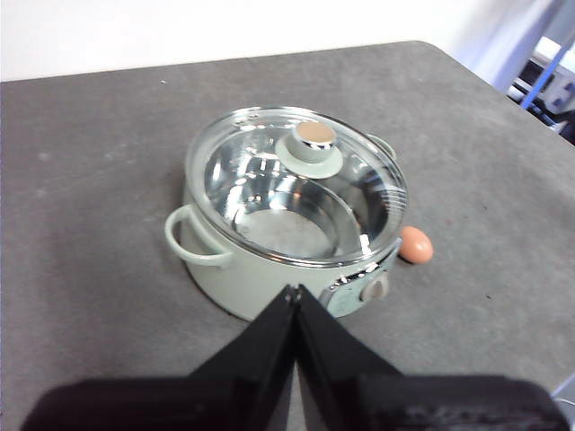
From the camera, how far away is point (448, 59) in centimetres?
104.6

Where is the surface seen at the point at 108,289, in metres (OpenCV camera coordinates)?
(-0.202, 0.080, 0.446)

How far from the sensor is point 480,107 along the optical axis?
2.974 feet

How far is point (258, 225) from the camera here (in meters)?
0.520

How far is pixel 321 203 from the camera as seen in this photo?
1.782 ft

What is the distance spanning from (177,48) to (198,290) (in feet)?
1.644

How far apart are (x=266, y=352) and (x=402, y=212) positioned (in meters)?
0.371

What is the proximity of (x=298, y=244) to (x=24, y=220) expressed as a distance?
1.069 feet

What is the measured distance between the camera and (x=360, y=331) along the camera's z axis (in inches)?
18.71

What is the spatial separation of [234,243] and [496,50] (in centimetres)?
132.0

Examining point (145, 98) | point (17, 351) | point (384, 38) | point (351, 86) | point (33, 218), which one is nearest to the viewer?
point (17, 351)

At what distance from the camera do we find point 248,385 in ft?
0.220

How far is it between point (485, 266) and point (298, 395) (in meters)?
0.340

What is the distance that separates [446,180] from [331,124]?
0.298 meters

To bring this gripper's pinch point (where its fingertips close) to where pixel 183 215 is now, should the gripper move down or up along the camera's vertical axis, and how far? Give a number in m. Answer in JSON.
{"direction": "up", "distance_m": 0.027}

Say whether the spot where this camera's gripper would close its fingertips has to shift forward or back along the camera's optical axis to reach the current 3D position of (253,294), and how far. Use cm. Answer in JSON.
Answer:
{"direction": "forward", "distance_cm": 25.7}

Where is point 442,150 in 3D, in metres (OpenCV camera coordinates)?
(0.277, -0.123, 0.764)

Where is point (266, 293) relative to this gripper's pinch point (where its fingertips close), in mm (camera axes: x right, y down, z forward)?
(-26, 46, 249)

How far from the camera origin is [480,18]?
1161 millimetres

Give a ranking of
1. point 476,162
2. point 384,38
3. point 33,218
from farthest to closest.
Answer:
point 384,38 → point 476,162 → point 33,218

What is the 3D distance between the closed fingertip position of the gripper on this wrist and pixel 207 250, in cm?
26.1

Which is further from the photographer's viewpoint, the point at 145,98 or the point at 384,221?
the point at 145,98

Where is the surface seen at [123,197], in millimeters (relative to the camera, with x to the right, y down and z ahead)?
(-223, -24, 536)

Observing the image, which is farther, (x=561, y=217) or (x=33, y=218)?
(x=561, y=217)

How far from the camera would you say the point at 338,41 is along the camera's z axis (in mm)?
951

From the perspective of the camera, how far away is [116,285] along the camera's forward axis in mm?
451

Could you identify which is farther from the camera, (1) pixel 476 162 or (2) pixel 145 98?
(1) pixel 476 162
